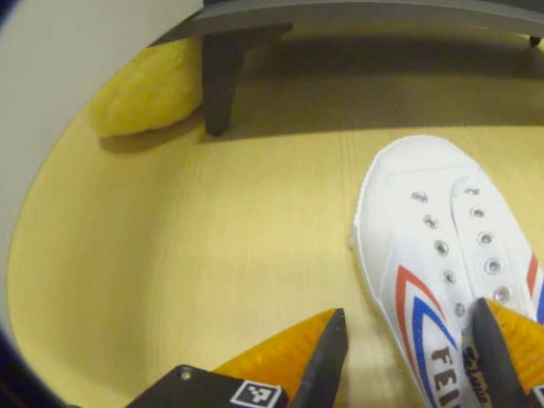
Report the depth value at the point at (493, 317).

about 9.2 cm

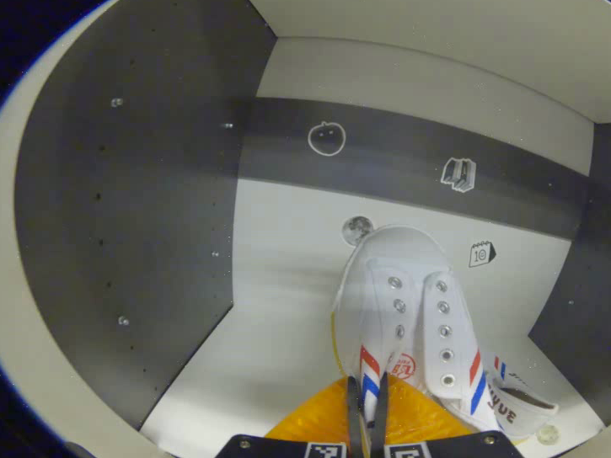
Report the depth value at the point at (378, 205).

about 30.0 cm

